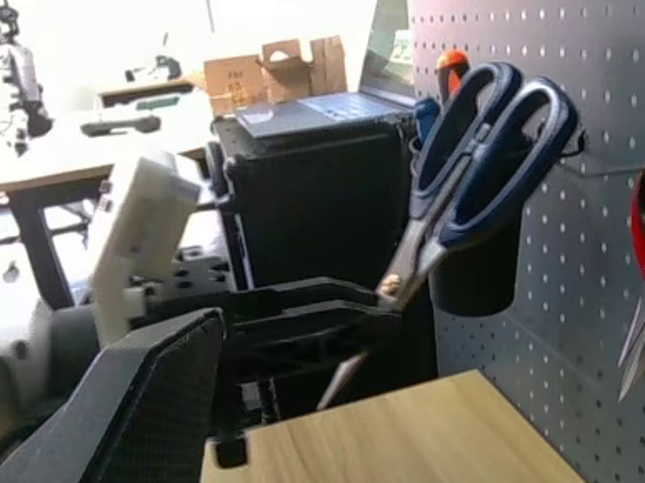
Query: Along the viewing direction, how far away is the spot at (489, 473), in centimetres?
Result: Approximately 50 centimetres.
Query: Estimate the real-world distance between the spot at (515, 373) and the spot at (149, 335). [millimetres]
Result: Around 513 millimetres.
